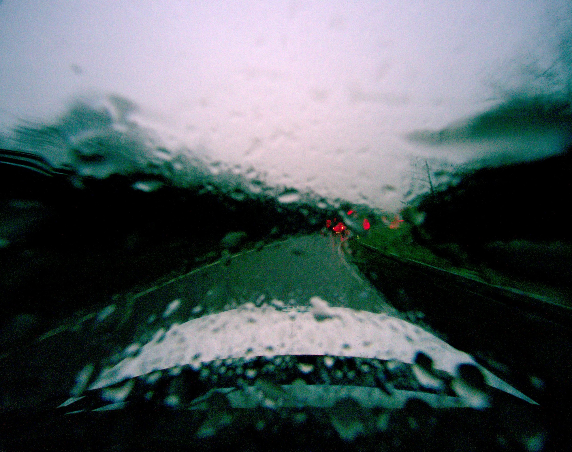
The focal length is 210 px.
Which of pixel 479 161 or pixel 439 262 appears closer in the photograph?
pixel 439 262

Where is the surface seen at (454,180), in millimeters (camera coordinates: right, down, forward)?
(15584, -4161, 20295)

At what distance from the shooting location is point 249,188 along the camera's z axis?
29559 millimetres

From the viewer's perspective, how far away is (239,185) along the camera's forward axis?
83.7 ft

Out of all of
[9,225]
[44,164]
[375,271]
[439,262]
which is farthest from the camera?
[44,164]

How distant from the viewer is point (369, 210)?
12.4 metres

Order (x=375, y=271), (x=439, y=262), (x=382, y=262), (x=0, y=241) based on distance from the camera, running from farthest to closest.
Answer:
(x=0, y=241) > (x=382, y=262) > (x=375, y=271) > (x=439, y=262)

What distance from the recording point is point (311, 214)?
50.6 meters

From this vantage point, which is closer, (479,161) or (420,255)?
(420,255)

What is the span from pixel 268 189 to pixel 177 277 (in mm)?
26498

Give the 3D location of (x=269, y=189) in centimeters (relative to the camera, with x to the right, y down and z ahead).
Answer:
(-306, -514, 3122)

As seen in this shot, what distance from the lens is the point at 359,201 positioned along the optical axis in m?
12.5

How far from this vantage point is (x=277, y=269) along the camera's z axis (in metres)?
7.17

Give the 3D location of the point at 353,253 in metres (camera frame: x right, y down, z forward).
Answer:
(3.17, 1.44, 10.75)

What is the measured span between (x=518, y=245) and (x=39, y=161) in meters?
23.8

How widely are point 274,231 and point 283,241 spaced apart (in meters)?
14.4

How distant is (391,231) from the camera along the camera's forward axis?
40.5m

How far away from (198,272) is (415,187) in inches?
969

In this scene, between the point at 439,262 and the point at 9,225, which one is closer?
the point at 439,262

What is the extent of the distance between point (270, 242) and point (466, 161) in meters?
13.4

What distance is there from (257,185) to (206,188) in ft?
38.7

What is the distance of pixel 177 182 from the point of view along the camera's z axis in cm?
1931

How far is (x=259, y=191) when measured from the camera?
30.6 m
